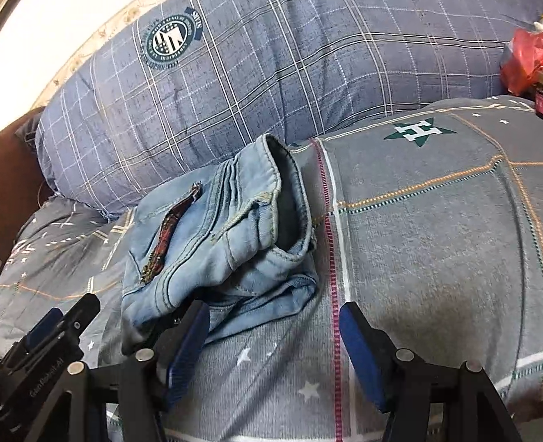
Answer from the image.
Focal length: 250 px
Need depth of the surface at (303, 55) from the camera. I need it in inches.
16.7 inches
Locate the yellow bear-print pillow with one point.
I'd need a view that shows the yellow bear-print pillow, and this one doesn't.
The surface at (473, 231) is how far from the camera? I need it in inches.
7.1 inches
In three-dimensional space, how far apart are the surface at (190, 434) and the plaid pillow at (288, 70)? I need it in inches.
22.4 inches
